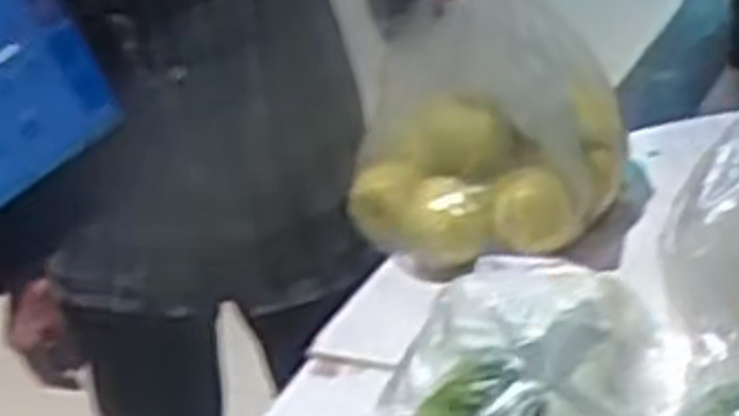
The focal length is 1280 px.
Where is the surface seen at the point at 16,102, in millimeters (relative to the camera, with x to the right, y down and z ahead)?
(-140, -41, 537)

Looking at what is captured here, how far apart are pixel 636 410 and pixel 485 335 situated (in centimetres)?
26.8

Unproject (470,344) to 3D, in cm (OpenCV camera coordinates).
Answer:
(6.2, 8.4, 78.8)

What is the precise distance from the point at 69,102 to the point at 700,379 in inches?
19.14

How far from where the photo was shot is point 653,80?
2.62m

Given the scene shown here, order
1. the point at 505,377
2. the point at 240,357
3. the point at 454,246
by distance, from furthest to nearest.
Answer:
1. the point at 240,357
2. the point at 454,246
3. the point at 505,377

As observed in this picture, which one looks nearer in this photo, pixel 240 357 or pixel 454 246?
pixel 454 246

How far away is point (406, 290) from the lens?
3.822 ft

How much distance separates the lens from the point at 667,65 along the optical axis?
8.858ft

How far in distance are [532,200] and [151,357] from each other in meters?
0.51

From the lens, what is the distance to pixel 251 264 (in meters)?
1.35

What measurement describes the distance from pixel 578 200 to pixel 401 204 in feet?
0.55

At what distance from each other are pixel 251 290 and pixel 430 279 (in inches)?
10.83

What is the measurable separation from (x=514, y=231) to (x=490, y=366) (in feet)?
1.29

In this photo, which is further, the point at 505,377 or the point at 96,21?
the point at 96,21

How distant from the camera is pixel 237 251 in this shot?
133.3cm

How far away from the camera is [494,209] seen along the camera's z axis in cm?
112.8

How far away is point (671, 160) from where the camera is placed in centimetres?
129.0

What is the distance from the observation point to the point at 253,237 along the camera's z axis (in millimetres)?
1328

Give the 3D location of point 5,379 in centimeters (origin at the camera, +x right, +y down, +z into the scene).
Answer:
(-38.1, 18.2, 139.0)

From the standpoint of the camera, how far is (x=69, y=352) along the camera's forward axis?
1.42 m

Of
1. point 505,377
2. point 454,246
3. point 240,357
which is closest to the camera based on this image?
point 505,377
